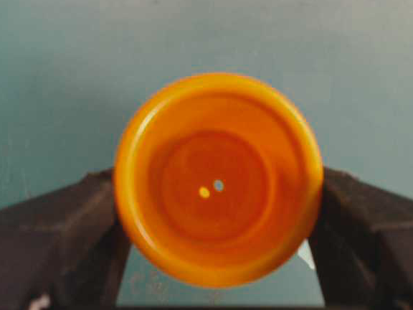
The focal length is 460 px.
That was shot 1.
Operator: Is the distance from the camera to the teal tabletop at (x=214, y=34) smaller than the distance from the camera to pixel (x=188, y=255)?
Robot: No.
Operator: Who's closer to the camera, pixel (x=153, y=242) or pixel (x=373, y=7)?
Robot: Pixel (x=153, y=242).
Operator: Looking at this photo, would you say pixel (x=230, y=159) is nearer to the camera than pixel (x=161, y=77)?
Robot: Yes.
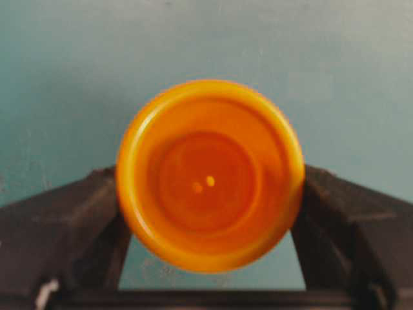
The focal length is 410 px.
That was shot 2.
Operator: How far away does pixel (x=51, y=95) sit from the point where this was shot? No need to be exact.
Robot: 24 centimetres.
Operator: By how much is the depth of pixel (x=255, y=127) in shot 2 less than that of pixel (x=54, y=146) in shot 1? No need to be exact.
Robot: 12 centimetres.
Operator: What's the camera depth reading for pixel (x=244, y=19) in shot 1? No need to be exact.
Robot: 27 centimetres.
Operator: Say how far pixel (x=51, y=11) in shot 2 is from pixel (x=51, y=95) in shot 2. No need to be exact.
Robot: 5 centimetres.
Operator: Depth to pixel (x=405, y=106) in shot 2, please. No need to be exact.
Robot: 25 centimetres.
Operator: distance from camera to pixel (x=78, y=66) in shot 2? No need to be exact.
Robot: 24 centimetres.
